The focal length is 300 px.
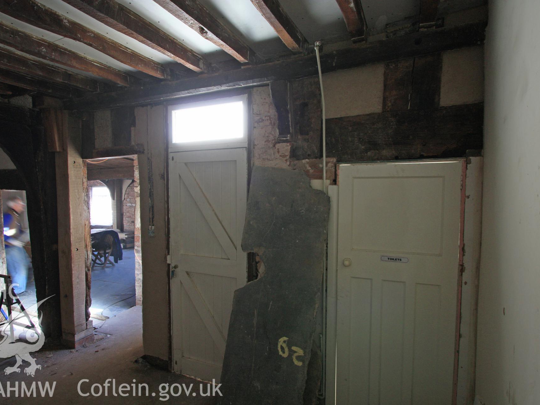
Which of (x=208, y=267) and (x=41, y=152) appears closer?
(x=208, y=267)

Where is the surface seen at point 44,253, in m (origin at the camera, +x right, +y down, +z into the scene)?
(-2.62, 0.59, 3.40)

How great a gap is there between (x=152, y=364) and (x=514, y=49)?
3.72 metres

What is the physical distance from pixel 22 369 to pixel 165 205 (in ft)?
7.50

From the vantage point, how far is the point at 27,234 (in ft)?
19.3

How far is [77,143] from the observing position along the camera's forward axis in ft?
11.0

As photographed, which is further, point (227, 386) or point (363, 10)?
point (227, 386)

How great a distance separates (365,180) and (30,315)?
5.12m

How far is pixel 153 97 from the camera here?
275 cm

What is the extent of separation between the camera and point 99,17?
1.68 metres

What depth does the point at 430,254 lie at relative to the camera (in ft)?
6.51

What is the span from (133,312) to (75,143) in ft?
8.73

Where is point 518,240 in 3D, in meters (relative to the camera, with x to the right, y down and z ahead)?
(0.99, 0.15, 1.19)

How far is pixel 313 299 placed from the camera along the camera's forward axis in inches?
84.2

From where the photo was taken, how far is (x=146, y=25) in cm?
189

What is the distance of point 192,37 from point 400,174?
5.76ft

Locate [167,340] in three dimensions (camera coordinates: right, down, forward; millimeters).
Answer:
(-1045, 1410, 3001)

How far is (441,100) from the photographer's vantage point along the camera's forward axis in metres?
1.94

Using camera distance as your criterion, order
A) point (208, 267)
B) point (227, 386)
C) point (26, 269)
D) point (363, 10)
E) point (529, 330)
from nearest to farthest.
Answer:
point (529, 330)
point (363, 10)
point (227, 386)
point (208, 267)
point (26, 269)

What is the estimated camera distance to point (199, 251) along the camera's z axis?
282cm

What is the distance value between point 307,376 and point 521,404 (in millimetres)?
1368

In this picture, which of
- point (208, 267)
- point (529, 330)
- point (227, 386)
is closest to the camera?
point (529, 330)
